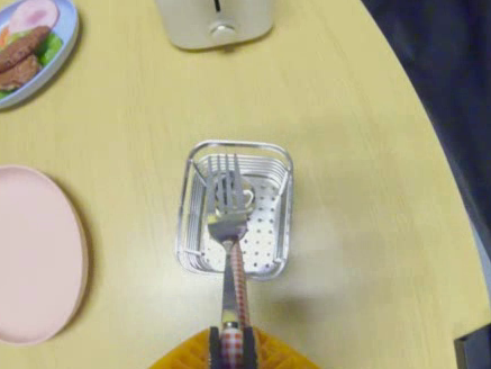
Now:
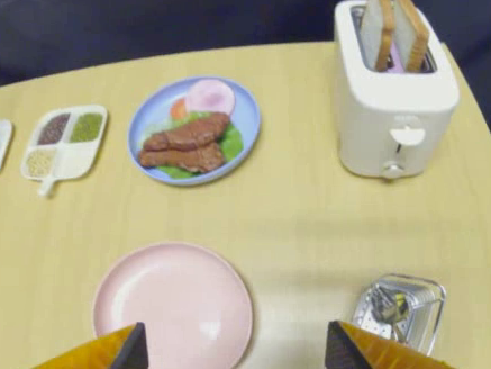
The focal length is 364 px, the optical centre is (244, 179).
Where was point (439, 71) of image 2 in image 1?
out of view
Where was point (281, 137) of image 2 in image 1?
[106, 34]
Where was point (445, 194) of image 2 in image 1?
[301, 56]
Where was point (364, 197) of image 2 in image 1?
[200, 73]
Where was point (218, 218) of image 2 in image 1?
[43, 132]
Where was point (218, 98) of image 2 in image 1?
[41, 14]
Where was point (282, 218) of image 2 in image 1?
[107, 115]
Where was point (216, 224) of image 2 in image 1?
[41, 139]
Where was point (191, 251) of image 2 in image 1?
[14, 172]
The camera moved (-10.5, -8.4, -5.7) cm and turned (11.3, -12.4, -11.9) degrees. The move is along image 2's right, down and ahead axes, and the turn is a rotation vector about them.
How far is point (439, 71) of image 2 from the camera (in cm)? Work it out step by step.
Match in image 1: out of view, so can't triangulate
Depth by eye ≈ 35.2 cm
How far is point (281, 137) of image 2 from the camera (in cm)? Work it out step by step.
Match in image 1: (106, 34)
Lens distortion: too large to triangulate
Depth by eye ≈ 54.7 cm
